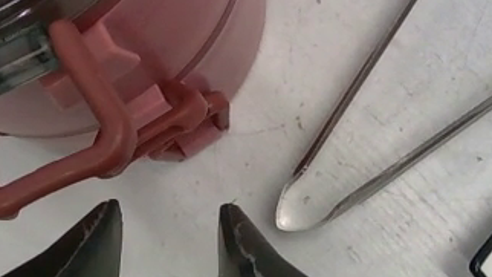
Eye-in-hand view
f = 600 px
### How far off are the gripper fingertips from the handle at (109, 155) in centimeters? Digits only.
3.6

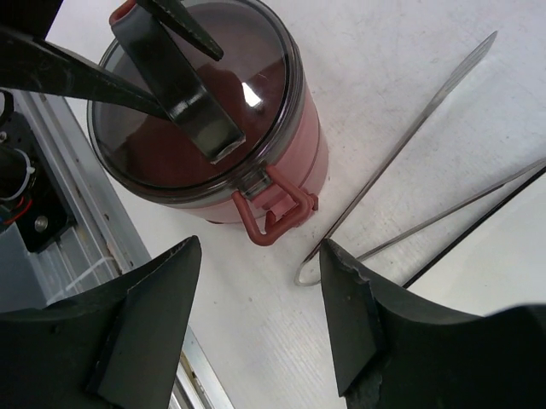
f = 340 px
### How far off are the gripper fingertips from the handle at (305, 202) in centimeters? Digits only.
4.4

